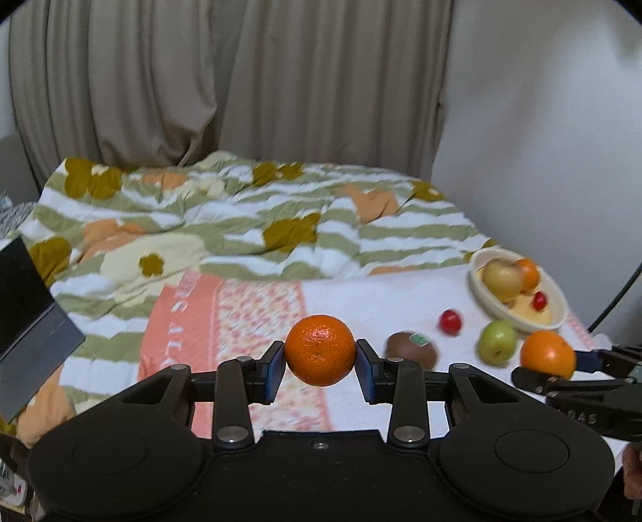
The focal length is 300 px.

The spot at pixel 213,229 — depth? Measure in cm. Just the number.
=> 79.7
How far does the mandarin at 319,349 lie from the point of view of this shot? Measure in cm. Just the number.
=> 13.3
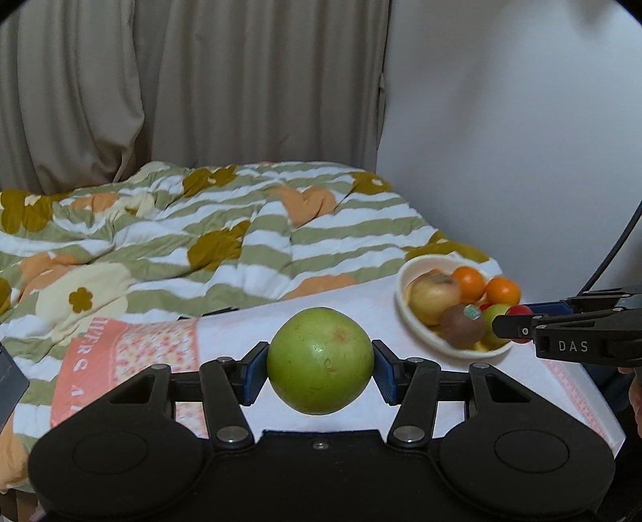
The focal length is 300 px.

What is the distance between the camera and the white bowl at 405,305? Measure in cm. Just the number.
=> 36.5
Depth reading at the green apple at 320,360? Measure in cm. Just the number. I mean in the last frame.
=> 11.8
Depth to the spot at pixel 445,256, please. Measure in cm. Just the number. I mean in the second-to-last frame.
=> 74.7
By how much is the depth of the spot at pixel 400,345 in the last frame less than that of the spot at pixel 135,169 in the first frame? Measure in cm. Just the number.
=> 72.6
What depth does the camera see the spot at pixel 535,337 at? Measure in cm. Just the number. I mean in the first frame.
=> 19.7
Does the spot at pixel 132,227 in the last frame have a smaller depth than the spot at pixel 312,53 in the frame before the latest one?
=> yep
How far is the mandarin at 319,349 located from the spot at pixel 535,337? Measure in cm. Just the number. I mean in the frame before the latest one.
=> 18.7
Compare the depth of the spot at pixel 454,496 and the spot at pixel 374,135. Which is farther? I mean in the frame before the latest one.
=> spot at pixel 374,135
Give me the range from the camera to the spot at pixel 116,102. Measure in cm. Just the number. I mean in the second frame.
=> 78.9
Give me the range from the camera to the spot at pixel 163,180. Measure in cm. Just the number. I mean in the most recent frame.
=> 97.1
